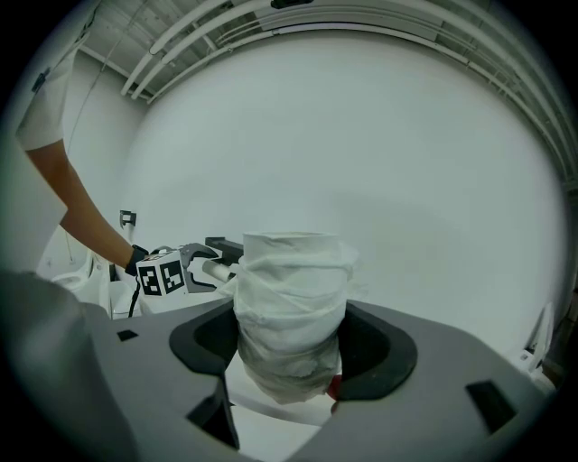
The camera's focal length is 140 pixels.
I want to know how far the spot at pixel (330, 212) is from the camera. Give it in inches. 14.0 inches
Find the distance between the spot at pixel (227, 139) and the camera. Give it in inches. 17.9 inches
distance camera the spot at pixel (252, 189)
Give it in inches. 16.5 inches
Please tell me the depth of the spot at pixel (259, 280) as seen from the camera. Give it in inches. 3.2 inches
Say the depth of the spot at pixel (222, 348). Give it in inches. 2.7 inches
Which has the lower depth value, the spot at pixel (375, 269) or the spot at pixel (257, 273)? The spot at pixel (257, 273)
